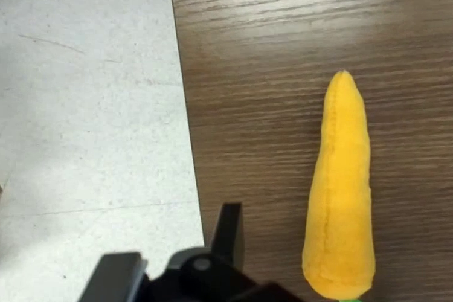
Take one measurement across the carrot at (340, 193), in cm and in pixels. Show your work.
Actual span: about 2.9 cm
Edges: (309, 194), (370, 193)
Apparent span = sqrt((370 - 309)^2 + (194 - 193)^2) = 61 px
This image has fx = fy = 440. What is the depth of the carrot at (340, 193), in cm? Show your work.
Distance from the camera = focal length * actual span / apparent span = 440 * 2.9 / 61 = 20.9 cm
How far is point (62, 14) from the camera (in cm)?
96.9
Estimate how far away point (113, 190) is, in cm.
101.5
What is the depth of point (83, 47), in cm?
97.4
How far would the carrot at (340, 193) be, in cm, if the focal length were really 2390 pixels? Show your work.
Distance from the camera = focal length * actual span / apparent span = 2390 * 2.9 / 61 = 113.6 cm
